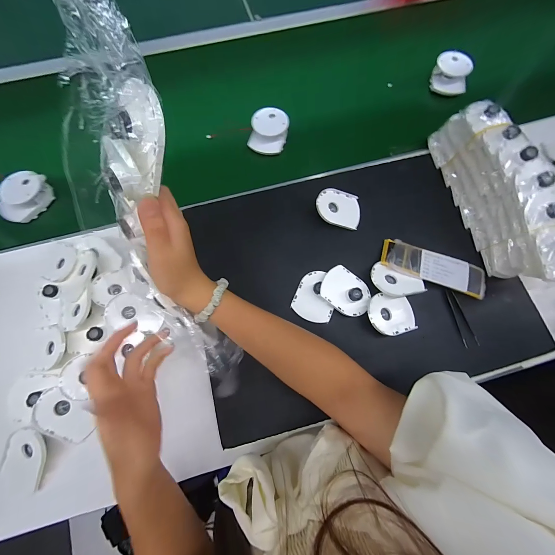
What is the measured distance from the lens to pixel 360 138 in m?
0.657

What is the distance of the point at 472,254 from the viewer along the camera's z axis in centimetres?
40.6

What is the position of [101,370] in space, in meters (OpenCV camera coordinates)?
(-0.156, 0.083, 0.227)

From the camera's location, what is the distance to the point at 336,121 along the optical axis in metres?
0.681

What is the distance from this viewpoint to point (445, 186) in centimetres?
43.8

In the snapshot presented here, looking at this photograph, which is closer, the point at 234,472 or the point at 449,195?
the point at 234,472

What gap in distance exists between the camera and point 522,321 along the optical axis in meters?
0.376

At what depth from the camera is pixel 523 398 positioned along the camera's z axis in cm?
43.0

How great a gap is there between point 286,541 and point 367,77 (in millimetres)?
827

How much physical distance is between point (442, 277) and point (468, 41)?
0.718 m

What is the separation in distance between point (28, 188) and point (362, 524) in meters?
0.621

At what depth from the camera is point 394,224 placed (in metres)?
0.471

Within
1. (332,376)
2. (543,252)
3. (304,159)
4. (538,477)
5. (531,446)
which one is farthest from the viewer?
(304,159)

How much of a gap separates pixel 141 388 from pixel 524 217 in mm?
490

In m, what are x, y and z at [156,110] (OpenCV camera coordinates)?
(-0.081, -0.112, 0.171)

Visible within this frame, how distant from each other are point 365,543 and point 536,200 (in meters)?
0.405

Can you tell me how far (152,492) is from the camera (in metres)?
0.238

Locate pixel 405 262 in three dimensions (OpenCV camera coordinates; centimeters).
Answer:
(19.1, -2.2, 38.0)

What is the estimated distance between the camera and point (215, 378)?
0.355 metres

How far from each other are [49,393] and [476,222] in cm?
65.8

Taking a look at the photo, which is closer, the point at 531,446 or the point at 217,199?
the point at 531,446

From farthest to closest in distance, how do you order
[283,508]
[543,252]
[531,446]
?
1. [543,252]
2. [283,508]
3. [531,446]
